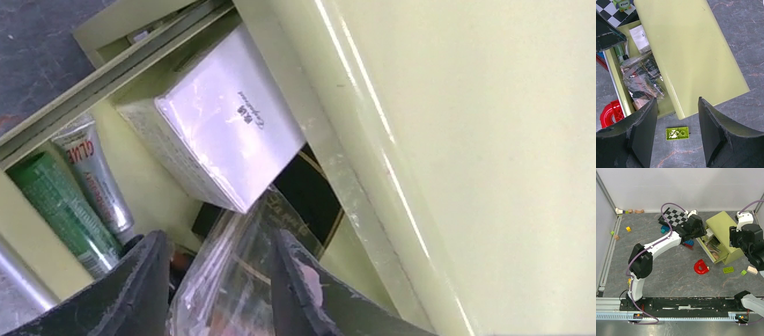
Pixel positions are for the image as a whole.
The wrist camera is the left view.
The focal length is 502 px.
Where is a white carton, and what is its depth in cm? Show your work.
Pixel: (230, 120)
Edges: (182, 71), (264, 188)
Apparent size = √((264 - 182)² + (188 - 71)²) = 143 px
Real size ≈ 5.7 cm
Depth = focal length × real size / apparent size = 502 × 5.7 / 143 = 20.0 cm
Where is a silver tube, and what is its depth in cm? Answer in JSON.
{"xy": [98, 179], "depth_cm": 20.7}
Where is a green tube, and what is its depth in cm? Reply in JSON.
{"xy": [63, 205], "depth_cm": 19.2}
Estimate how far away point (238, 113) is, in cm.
19.2
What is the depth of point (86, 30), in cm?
26.6
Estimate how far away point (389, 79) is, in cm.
16.0
